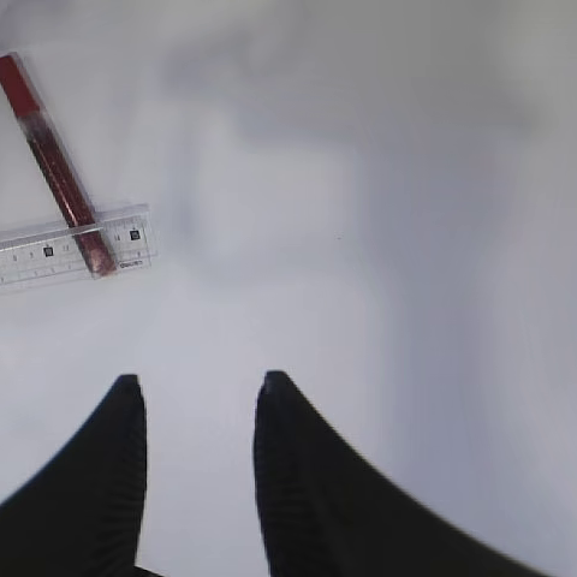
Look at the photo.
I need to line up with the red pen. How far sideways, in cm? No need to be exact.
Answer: left: 8 cm
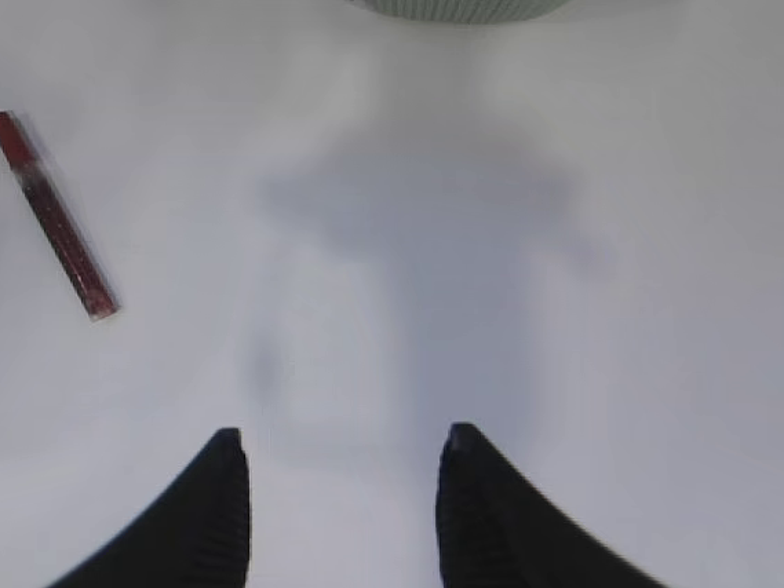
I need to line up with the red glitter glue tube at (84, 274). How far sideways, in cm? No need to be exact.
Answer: left: 14 cm
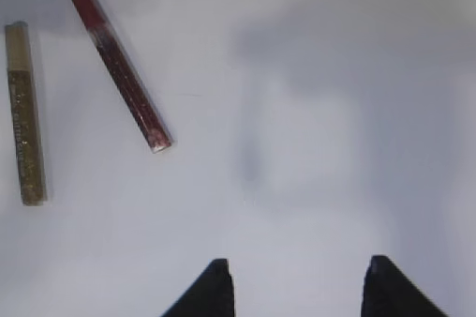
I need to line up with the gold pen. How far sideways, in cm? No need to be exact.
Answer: left: 19 cm
